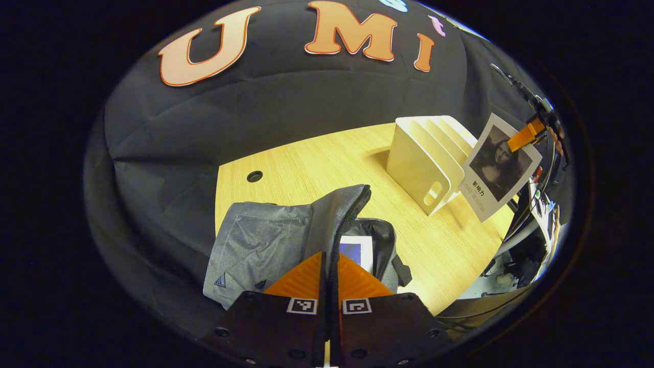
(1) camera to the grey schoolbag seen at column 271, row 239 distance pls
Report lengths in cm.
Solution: 32.8
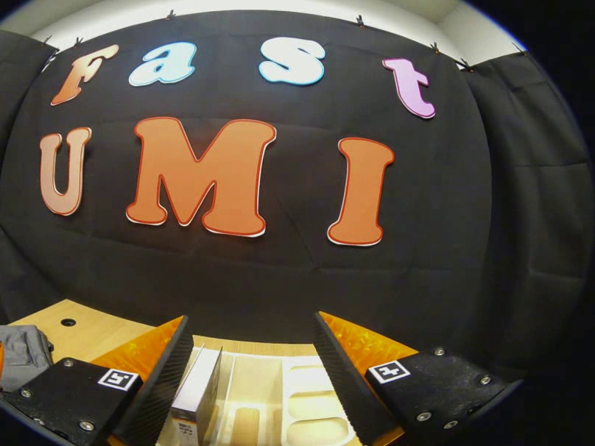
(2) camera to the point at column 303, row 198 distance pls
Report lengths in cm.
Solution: 56.1
